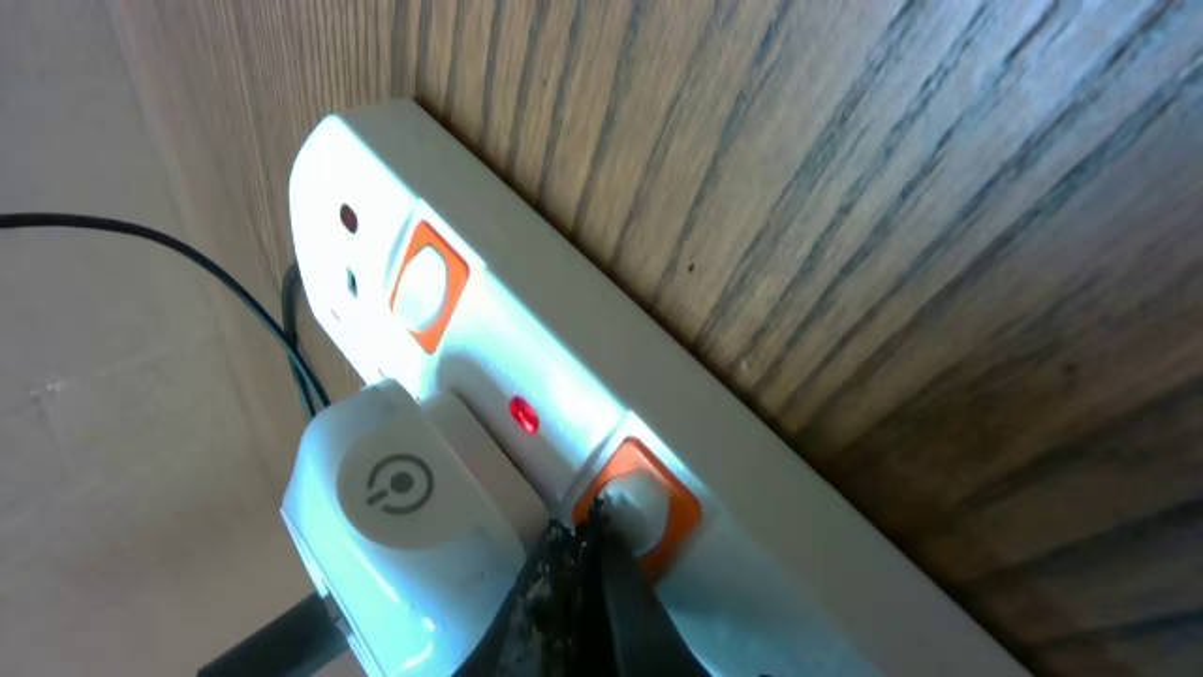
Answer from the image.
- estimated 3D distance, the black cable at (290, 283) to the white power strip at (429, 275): 17.4 cm
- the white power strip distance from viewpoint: 11.0 cm
